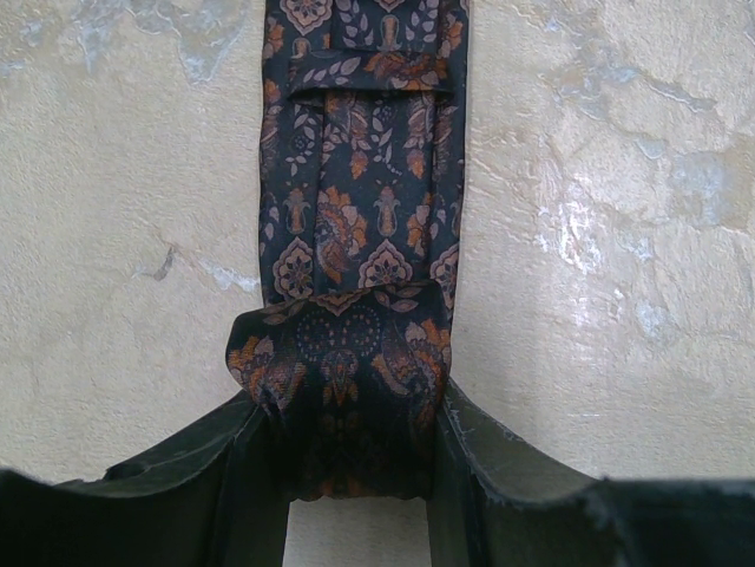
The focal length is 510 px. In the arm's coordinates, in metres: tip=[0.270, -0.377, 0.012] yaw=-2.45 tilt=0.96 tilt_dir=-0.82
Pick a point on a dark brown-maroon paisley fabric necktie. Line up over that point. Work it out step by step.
Dark brown-maroon paisley fabric necktie: pixel (336, 353)
Where the gripper would land: (361, 369)
Error right in the picture ≈ 0.000 m
Error up in the picture ≈ 0.004 m
Picture right, in the arm's axes = (cos(yaw), sin(yaw)) = (cos(-2.45), sin(-2.45)) = (-0.770, -0.638)
Picture up, in the arm's axes = (-sin(yaw), cos(yaw)) = (0.638, -0.770)
Move = error right × picture right + error up × picture up = 0.000 × (-0.770, -0.638) + 0.004 × (0.638, -0.770) = (0.003, -0.003) m
Goal = tip + move = (0.270, -0.377) + (0.003, -0.003) = (0.273, -0.380) m
Distance to move = √(0.003² + (-0.003)²) = 0.004 m
Lined up before the move (within 0.02 m)? 0.004 < 0.02, so yes
